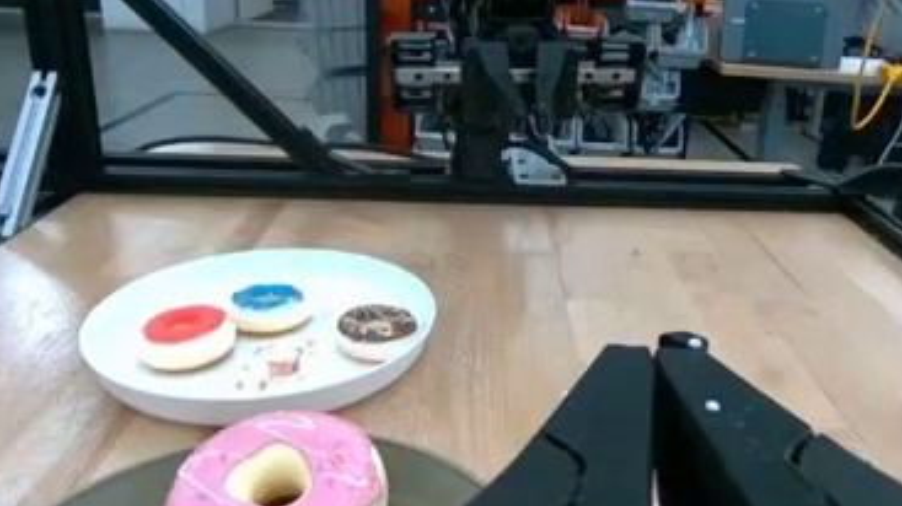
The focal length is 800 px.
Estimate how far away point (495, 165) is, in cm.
76.4
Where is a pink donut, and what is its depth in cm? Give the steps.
Position in the image: (286, 470)
Edge pixels: (180, 469), (384, 469)
Apparent size = 384 - 180 = 204 px
True size ≈ 7.9 cm
Depth = focal length · true size / apparent size = 800 · 7.9 / 204 = 31.0 cm
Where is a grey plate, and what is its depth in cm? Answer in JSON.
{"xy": [433, 485], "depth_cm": 34.2}
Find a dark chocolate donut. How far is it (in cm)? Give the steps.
Position in the image: (379, 323)
Edge pixels: (337, 324), (416, 324)
Apparent size = 416 - 337 = 79 px
True size ≈ 4.6 cm
Depth = focal length · true size / apparent size = 800 · 4.6 / 79 = 46.6 cm
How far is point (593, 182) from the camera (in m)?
0.791
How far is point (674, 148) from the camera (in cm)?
249.1
